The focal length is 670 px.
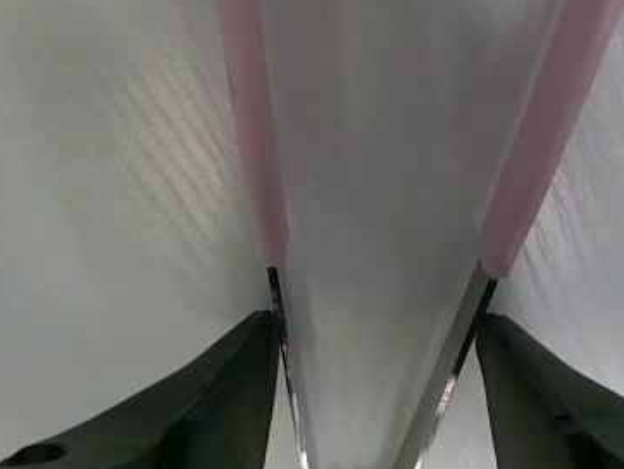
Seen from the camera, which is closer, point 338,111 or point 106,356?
point 338,111

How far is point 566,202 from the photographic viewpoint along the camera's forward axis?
0.446ft

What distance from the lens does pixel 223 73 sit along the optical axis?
13.1cm

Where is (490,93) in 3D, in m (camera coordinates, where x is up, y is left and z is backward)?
(0.027, -0.035, -0.129)

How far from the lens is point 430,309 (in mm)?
147

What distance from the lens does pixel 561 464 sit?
3.31 inches

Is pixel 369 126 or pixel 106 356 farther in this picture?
pixel 106 356

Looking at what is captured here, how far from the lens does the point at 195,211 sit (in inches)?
5.62

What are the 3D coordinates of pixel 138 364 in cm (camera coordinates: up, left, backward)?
(-3.0, 3.9, -15.9)

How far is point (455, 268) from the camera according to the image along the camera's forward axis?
0.143 meters

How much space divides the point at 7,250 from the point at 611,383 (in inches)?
5.46

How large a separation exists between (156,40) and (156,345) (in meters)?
0.067

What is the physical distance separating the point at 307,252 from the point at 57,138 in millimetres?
54

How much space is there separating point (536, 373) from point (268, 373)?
0.187 feet

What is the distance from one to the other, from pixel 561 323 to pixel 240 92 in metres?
0.086

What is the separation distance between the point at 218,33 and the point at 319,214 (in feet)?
0.132

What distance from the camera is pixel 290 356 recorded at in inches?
6.11

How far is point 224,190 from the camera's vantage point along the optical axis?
0.141 metres

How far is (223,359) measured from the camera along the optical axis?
117 millimetres

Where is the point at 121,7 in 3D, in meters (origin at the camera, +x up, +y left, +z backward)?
(0.041, 0.034, -0.128)

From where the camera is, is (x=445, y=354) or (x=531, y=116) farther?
(x=445, y=354)
